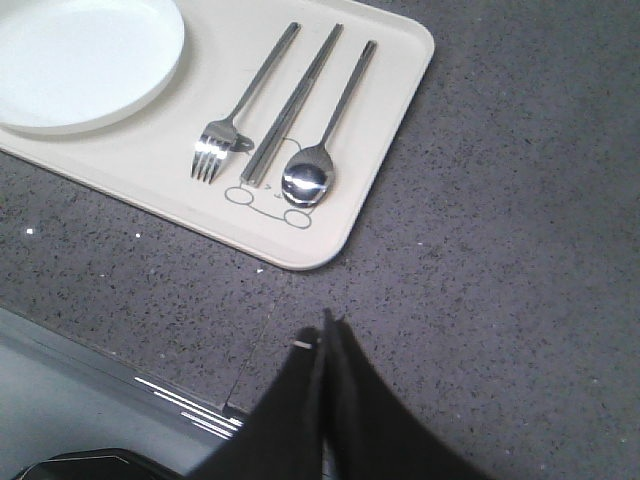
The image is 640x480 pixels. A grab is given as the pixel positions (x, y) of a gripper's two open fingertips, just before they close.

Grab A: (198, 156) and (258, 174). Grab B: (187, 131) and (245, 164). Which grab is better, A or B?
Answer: B

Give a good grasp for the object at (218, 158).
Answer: [[221, 108], [253, 122]]

